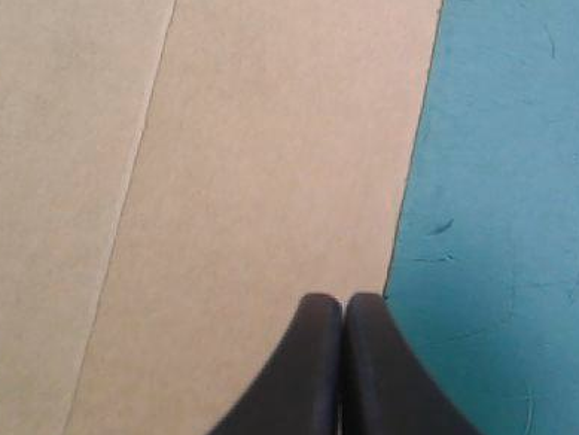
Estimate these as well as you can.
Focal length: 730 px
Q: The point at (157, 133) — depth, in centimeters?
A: Approximately 26.7 cm
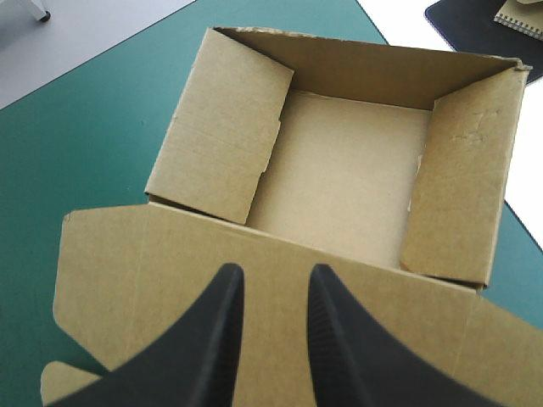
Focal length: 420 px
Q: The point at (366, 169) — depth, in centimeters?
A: Approximately 43.2 cm
